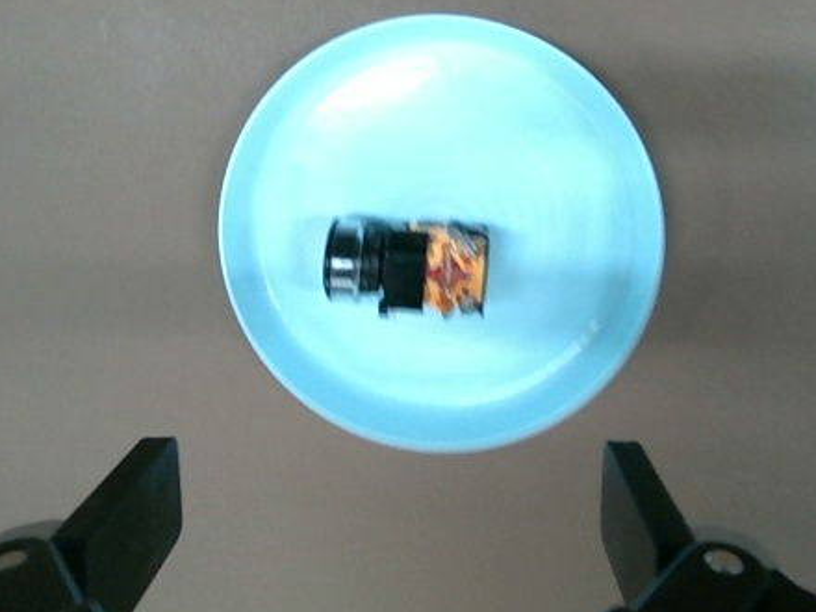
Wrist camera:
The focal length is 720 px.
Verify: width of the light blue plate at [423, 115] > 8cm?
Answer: yes
